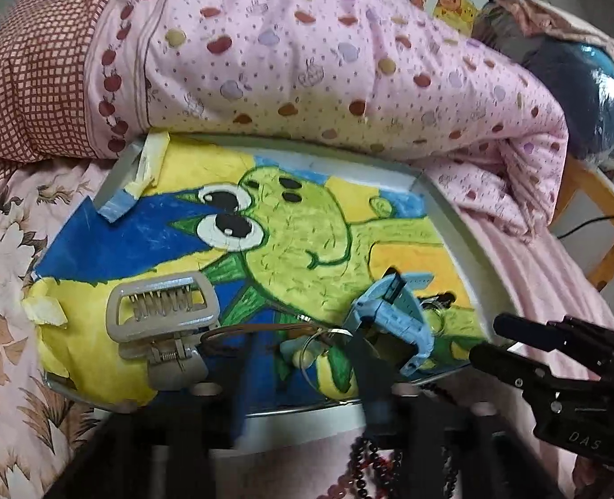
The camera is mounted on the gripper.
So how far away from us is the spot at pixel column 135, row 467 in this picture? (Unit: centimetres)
4.2 centimetres
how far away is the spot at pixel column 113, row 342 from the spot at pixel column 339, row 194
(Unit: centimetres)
25.0 centimetres
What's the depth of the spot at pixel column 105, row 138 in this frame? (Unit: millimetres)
198 millimetres
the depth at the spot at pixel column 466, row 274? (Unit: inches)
10.3 inches
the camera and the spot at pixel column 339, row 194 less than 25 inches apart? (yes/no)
Yes
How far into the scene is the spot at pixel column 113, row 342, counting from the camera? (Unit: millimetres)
121 millimetres
